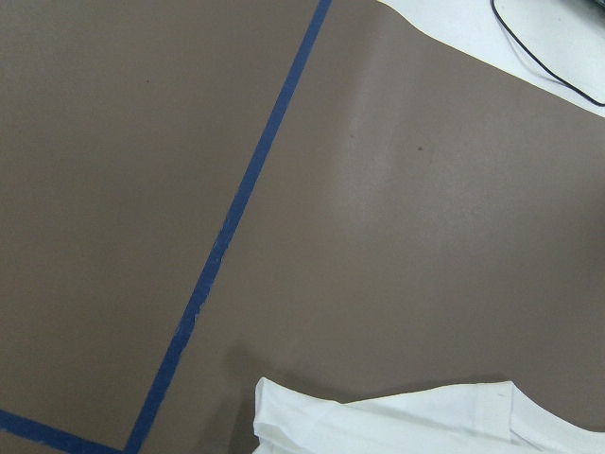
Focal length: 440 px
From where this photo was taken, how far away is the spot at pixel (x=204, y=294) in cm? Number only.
30.0

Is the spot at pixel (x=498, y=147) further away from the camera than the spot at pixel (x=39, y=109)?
yep

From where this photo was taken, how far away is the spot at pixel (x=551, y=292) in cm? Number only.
35.8

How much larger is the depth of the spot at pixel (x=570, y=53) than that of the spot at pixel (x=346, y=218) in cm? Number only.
25.4

